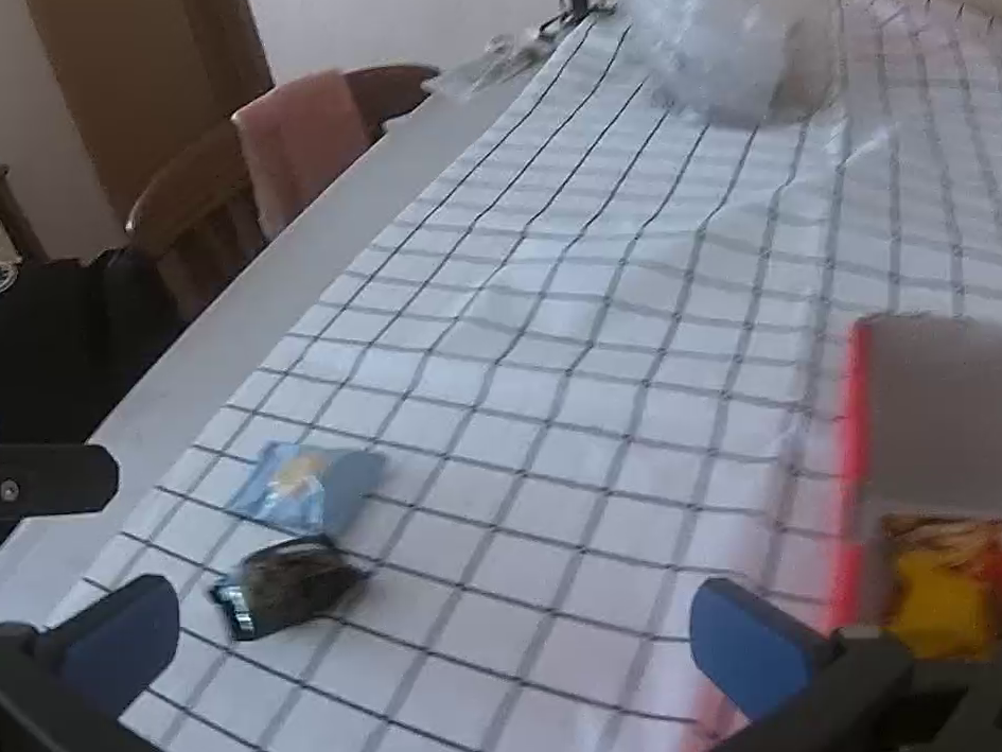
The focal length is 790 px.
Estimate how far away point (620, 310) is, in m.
0.515
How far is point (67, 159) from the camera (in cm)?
209.8
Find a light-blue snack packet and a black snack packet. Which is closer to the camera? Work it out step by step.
Light-blue snack packet: pixel (305, 492), depth ~ 42.6 cm
Black snack packet: pixel (287, 583), depth ~ 36.9 cm
Comparison: 36.9 < 42.6
Closer: black snack packet
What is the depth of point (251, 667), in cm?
36.8
